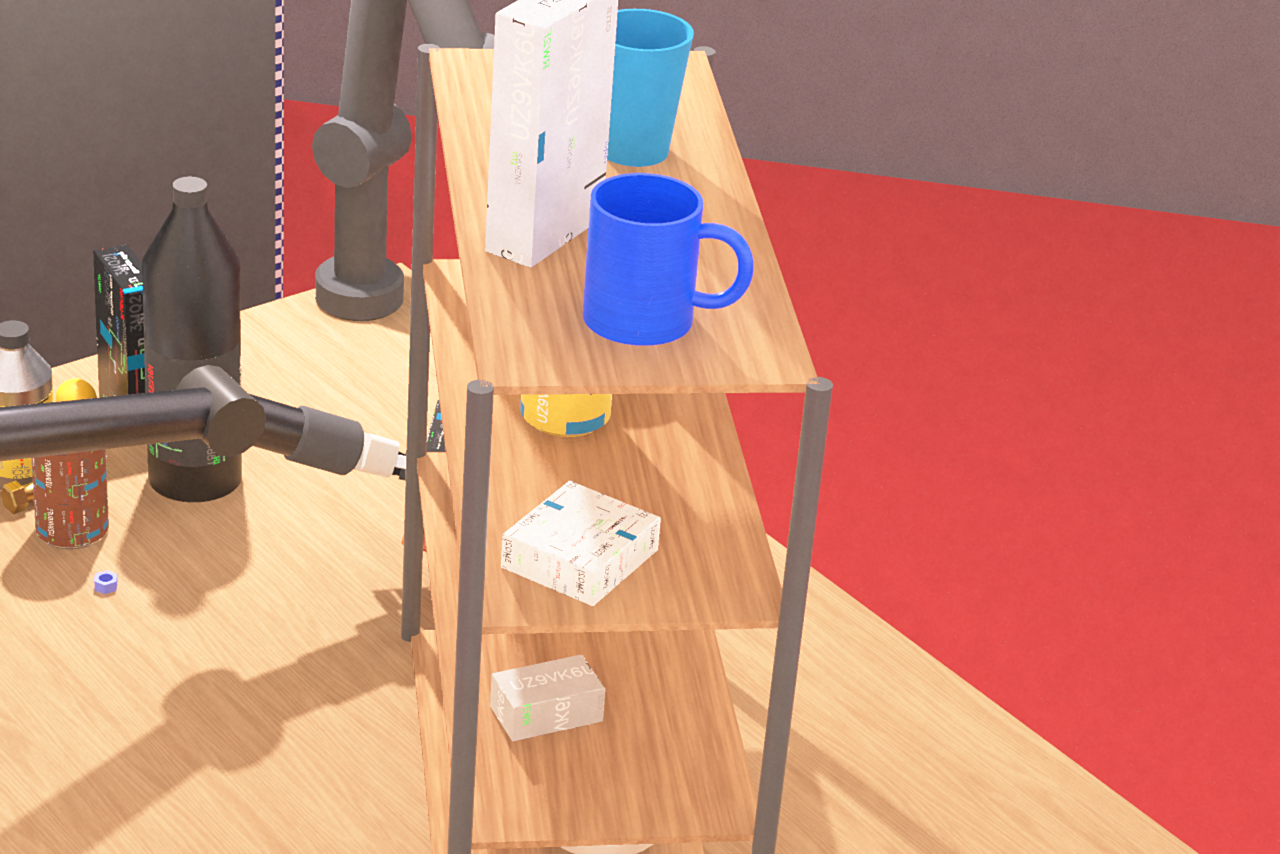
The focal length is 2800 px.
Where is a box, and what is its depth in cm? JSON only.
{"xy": [580, 543], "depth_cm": 188.9}
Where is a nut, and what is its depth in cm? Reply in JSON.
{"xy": [105, 582], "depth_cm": 248.6}
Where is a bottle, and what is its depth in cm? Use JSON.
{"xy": [190, 334], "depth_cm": 252.2}
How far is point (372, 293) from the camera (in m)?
2.907
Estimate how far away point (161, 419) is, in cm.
231.3
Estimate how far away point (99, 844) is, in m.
2.208
